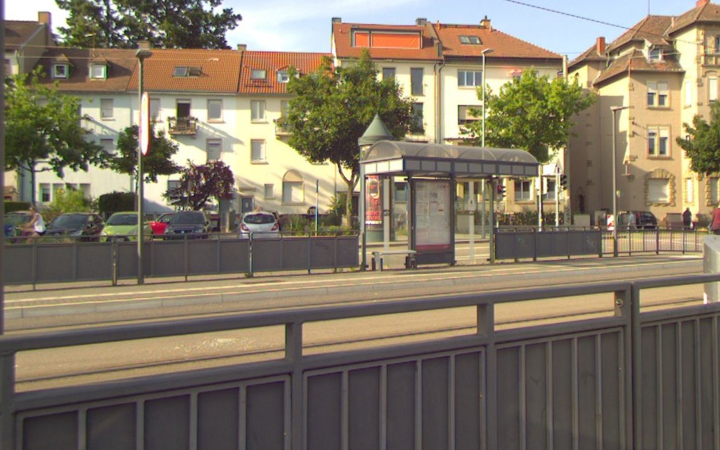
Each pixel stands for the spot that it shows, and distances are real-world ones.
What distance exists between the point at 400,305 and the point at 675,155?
4899cm

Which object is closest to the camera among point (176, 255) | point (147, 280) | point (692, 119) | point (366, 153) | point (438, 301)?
point (438, 301)

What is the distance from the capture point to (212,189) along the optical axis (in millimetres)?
41857

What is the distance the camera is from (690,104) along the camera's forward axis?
49722mm

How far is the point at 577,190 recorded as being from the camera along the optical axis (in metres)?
58.0

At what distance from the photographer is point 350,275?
12.6 meters

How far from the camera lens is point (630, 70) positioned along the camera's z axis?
51.0m

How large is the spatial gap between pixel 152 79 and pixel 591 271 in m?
40.2

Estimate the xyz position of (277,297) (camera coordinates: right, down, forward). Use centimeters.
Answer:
(-141, 119, 1090)

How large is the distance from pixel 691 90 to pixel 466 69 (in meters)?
17.7

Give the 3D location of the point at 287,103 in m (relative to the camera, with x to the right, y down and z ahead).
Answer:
(-4.63, -7.50, 40.12)

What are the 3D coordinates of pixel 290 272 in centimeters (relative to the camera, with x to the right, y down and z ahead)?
(-149, 97, 1355)

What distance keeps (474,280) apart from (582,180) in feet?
154

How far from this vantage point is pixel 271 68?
4989 cm

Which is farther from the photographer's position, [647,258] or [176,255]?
[647,258]

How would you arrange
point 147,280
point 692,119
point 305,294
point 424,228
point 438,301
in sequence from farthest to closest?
point 692,119 → point 424,228 → point 147,280 → point 305,294 → point 438,301

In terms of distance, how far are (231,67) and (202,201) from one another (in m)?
10.6

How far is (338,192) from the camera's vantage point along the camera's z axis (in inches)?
1911

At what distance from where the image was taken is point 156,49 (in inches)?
1995

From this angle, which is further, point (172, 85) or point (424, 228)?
point (172, 85)

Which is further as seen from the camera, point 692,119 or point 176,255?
point 692,119

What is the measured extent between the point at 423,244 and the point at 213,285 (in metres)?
6.75

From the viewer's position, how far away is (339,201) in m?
43.2
